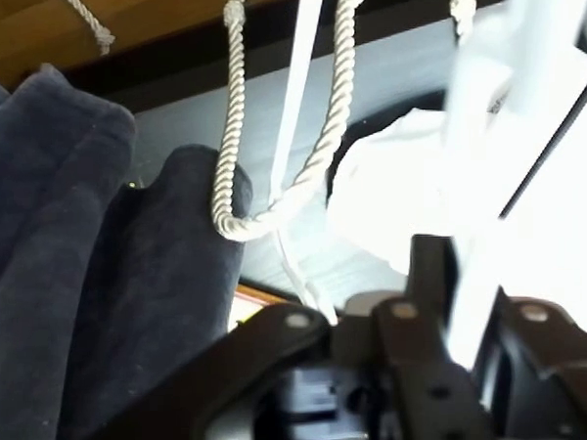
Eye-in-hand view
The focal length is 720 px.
lens-to-spot at pixel column 161, row 105 distance	60cm
the spot at pixel column 525, row 418 depth from viewpoint	11cm
sensor-to-spot at pixel column 6, row 370 distance	30cm
nearest to cam (the spot at pixel column 424, row 274|the spot at pixel column 442, row 371)	the spot at pixel column 442, row 371
depth of the spot at pixel column 155, row 399	10cm
